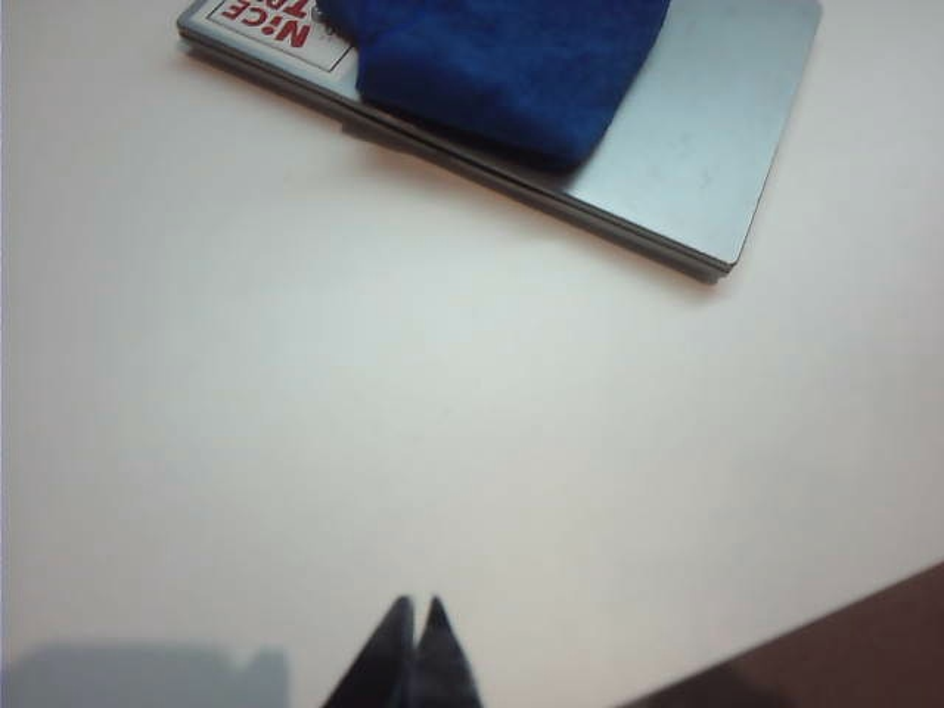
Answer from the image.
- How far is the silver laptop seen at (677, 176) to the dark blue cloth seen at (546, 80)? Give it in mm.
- Somewhere around 84 millimetres.
